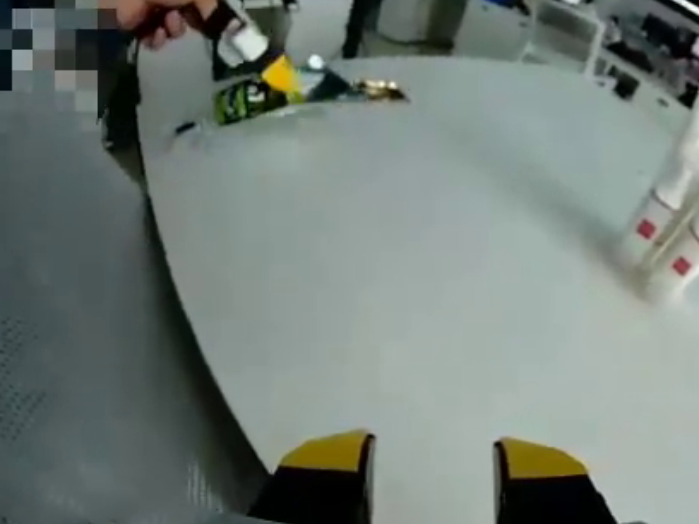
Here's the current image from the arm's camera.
Input: Let me check the distance from the pouch located at (257,100) to pixel (221,360). (in cm) Leave out the unit.
Output: 26.9
Input: Give the depth of the pouch located at (257,100) relative to the camera. (in cm) Leave out the unit.
Output: 34.4
Input: Which of pixel (422,463) and pixel (221,360) is the camera farther from?
Output: pixel (221,360)
Input: At what distance from the camera does pixel (583,381) appear? (in cm) Leave out the unit.
Output: 18.7
Input: What's the camera depth reading for pixel (172,463)? (in cm) Leave out the unit.
Output: 14.5
Input: For my depth test, please say which of pixel (425,129) and pixel (660,144) is the farther object.
Output: pixel (660,144)
Input: Find the depth of pixel (516,43). (in cm) Leave out the unit.
Output: 204.9
